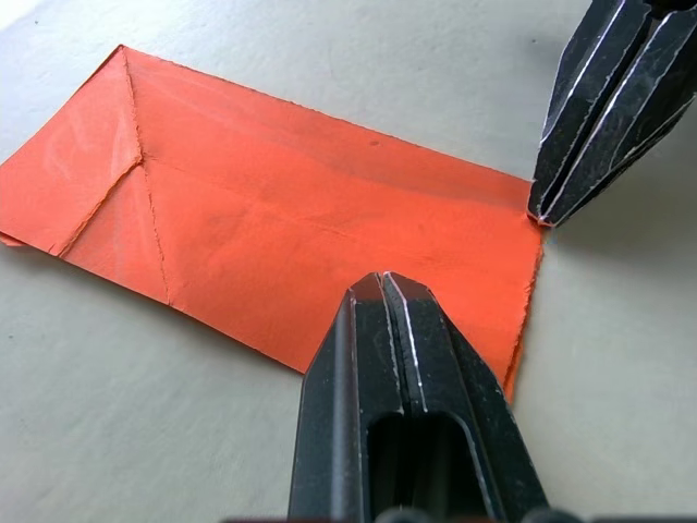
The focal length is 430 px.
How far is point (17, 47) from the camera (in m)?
0.15
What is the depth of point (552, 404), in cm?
9.4
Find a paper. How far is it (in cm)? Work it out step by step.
Location: (229, 202)
Edge pixels: (24, 146), (525, 313)
Size in pixels = sqrt((525 - 24)^2 + (313 - 146)^2) = 528 px
Physical size ≈ 14.8 cm
Distance from the camera = focal length * physical size / size in pixels = 430 * 14.8 / 528 = 12.1 cm
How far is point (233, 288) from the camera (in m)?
0.10
